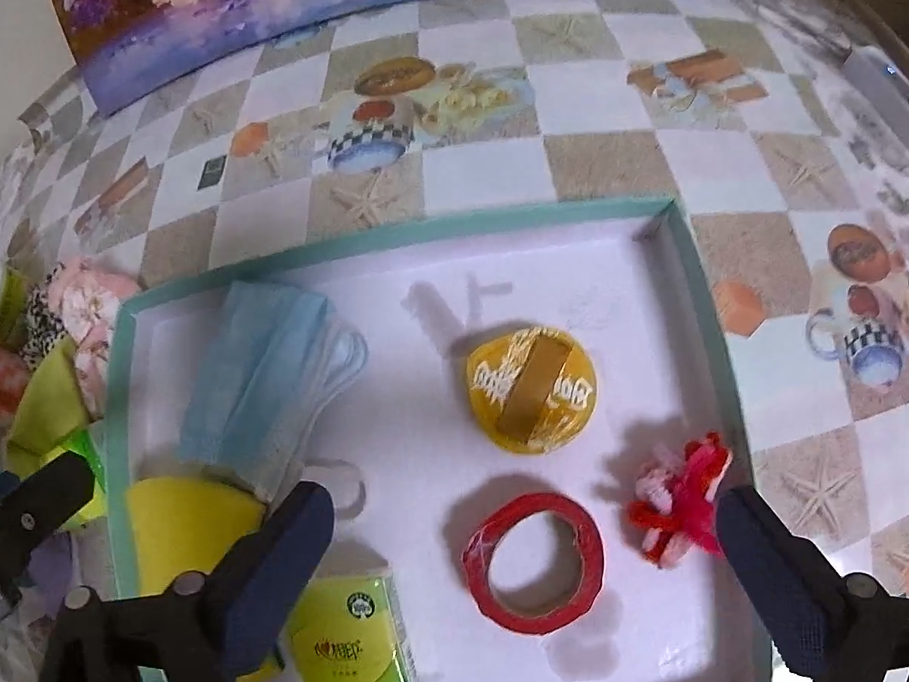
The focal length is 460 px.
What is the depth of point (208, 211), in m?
0.226
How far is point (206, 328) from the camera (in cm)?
20.0
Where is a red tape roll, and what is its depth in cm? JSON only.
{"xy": [530, 560], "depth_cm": 17.3}
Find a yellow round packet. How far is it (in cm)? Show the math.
Pixel: (530, 395)
Opposite edges: (470, 411), (594, 369)
Size in pixels = √((594 − 470)² + (411 − 369)²) = 131 px
Actual size ≈ 5.1 cm
Depth = focal length × actual size ÷ size in pixels = 460 × 5.1 ÷ 131 = 17.9 cm
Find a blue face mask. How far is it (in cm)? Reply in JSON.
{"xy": [258, 377], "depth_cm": 17.0}
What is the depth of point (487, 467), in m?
0.184
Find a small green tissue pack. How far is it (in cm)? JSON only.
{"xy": [355, 647], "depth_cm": 14.0}
